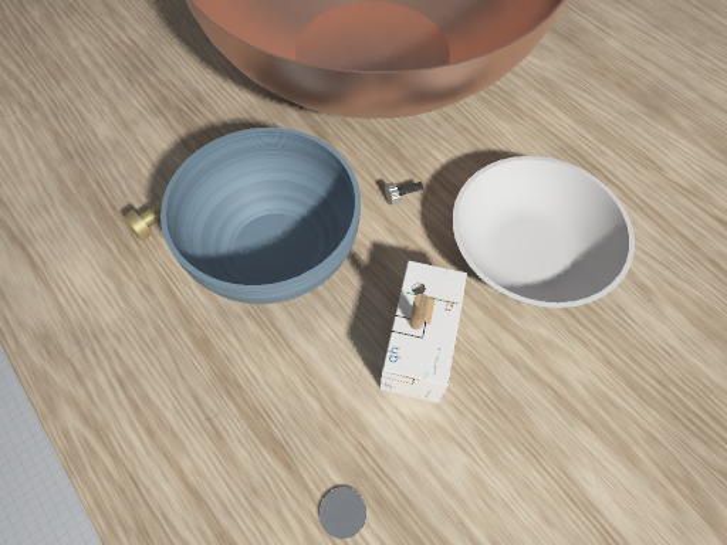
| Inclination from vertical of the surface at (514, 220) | 90° |
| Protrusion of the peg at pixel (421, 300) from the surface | 28 millimeters |
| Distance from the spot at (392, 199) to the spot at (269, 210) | 80 millimeters |
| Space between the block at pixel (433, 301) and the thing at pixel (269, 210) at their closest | 32 millimeters |
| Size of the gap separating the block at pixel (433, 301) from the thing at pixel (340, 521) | 54 millimeters |
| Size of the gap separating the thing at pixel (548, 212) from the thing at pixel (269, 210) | 56 millimeters |
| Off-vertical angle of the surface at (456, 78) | 7° |
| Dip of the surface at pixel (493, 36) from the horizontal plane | 39° |
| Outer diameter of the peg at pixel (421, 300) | 7 millimeters |
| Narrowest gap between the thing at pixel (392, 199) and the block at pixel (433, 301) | 58 millimeters |
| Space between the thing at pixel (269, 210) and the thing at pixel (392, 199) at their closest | 35 millimeters |
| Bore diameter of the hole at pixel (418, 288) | 8 millimeters |
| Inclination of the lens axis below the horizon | 62° |
